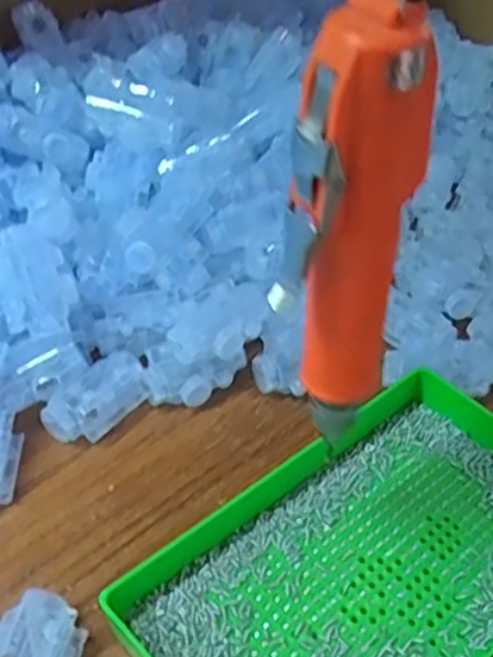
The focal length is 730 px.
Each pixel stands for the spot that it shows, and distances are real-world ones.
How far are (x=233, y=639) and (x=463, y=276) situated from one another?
0.31m

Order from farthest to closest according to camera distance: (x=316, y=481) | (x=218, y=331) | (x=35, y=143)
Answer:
(x=35, y=143), (x=218, y=331), (x=316, y=481)

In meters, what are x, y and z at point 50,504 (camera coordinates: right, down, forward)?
(-0.116, 0.105, 0.433)

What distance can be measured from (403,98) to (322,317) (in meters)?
0.09

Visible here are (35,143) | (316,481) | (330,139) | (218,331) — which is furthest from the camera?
(35,143)

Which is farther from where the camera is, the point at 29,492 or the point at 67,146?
the point at 67,146

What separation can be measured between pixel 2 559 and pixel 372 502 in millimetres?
211

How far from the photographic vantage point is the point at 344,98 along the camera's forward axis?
236 mm

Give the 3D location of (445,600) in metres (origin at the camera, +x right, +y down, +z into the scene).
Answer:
(0.105, 0.143, 0.368)

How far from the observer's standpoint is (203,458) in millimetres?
457

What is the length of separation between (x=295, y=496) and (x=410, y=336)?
0.502 ft

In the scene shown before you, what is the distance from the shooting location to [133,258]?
1.646 feet

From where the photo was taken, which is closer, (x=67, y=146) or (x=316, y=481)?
(x=316, y=481)

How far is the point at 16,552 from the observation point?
0.41 metres

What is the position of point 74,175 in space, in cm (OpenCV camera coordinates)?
(-12.9, -11.4, 57.5)

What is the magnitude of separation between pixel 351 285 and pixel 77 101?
0.37m

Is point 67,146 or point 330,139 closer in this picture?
point 330,139

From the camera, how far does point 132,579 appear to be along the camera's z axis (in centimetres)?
35.8

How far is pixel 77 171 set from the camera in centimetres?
57.6

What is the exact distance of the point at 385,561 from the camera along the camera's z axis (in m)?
0.39

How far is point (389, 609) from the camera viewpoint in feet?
1.20

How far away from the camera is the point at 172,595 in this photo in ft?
1.22

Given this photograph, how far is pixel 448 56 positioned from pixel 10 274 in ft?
1.63
